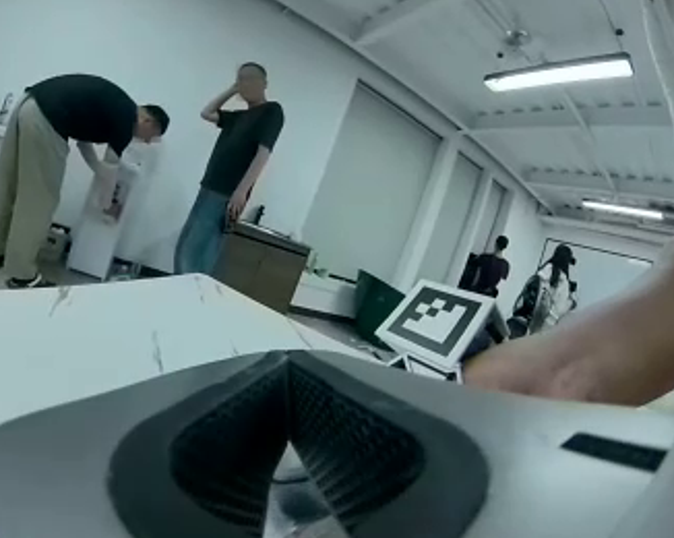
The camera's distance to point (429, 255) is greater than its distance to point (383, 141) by 3 ft.
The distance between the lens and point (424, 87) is 11 ft.
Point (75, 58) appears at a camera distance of 5 ft.
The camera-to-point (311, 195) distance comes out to 11 ft.
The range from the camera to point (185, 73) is 7 ft.
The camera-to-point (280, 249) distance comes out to 9 ft.
